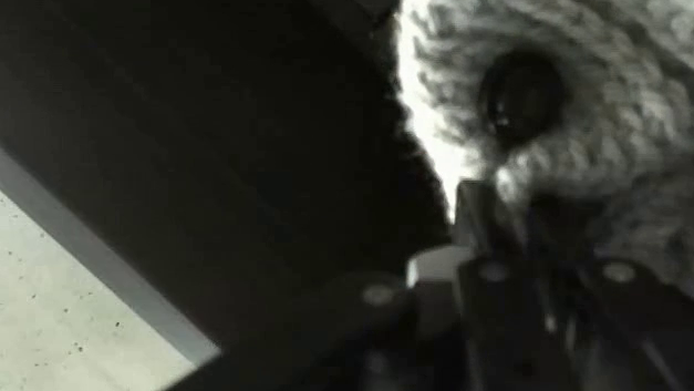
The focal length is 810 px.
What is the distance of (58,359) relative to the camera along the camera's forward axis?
140.7cm

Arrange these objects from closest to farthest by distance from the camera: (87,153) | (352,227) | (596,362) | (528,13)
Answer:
(596,362), (528,13), (87,153), (352,227)

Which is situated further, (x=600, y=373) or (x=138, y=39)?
(x=138, y=39)

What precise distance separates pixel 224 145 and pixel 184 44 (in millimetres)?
83

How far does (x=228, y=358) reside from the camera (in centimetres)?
10.6

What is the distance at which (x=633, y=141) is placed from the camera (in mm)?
145

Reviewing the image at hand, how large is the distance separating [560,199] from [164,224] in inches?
13.27

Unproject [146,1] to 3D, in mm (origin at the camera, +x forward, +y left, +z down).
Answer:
(547, 136, -132)

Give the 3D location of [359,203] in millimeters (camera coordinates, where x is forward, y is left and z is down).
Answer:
(575, -9, 5)

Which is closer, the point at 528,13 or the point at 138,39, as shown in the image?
the point at 528,13

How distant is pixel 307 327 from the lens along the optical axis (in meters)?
0.112

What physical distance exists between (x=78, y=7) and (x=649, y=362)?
471 millimetres

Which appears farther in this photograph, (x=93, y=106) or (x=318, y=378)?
(x=93, y=106)

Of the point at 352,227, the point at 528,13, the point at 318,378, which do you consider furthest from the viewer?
the point at 352,227

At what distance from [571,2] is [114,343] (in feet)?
4.303

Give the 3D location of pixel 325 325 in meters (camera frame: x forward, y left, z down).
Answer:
(0.112, 0.003, 0.018)

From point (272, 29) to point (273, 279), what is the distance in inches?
8.88

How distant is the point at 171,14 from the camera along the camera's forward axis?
1.828ft

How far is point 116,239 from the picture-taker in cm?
42.9

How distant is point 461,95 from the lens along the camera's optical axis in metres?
0.151

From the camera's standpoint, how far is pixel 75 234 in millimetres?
421

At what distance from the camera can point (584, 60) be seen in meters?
0.146
